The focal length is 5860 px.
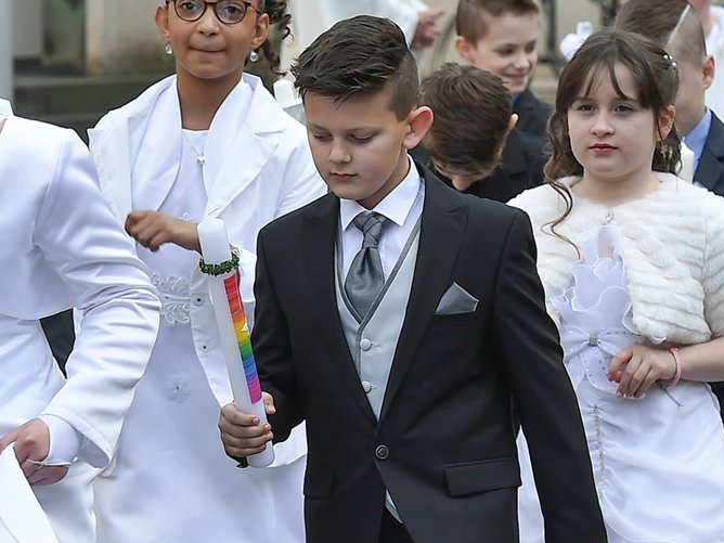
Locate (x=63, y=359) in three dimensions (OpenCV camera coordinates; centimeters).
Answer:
(-58, 17, 1137)

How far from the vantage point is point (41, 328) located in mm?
9736

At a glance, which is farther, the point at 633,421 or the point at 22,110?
the point at 22,110

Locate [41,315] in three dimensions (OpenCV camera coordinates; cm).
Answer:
(-51, 7, 938)

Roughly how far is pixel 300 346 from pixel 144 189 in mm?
1488

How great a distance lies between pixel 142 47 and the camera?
41.4 metres

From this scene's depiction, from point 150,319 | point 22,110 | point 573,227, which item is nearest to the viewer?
point 150,319

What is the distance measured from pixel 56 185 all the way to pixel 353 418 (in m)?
0.76

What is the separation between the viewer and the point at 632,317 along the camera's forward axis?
10.9 meters

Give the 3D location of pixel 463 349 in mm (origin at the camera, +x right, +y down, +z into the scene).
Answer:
(166, 128, 9618)

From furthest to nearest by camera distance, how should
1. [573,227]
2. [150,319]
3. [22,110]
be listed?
[22,110] → [573,227] → [150,319]

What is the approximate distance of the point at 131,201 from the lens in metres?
11.2

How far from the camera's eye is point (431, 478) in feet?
31.5

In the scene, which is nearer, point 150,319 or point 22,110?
point 150,319

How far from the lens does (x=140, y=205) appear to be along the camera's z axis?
11254mm

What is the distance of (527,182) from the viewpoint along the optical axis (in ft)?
42.3

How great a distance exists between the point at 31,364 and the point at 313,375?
0.67m

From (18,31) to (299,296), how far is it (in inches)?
1334

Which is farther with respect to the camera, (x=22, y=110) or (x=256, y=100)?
(x=22, y=110)

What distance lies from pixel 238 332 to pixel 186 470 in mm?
1955

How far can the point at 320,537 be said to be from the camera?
384 inches

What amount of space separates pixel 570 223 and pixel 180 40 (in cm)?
82

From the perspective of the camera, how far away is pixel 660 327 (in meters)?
10.8
